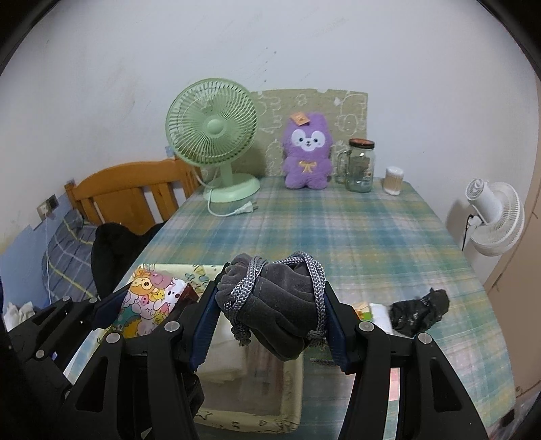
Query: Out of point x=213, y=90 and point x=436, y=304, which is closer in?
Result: point x=436, y=304
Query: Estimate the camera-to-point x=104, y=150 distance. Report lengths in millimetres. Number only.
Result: 652
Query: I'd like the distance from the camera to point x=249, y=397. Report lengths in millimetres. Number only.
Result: 170
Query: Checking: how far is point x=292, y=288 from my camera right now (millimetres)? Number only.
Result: 98
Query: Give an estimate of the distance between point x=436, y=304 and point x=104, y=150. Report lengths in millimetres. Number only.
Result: 1144
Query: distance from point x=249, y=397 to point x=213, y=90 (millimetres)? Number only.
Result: 521
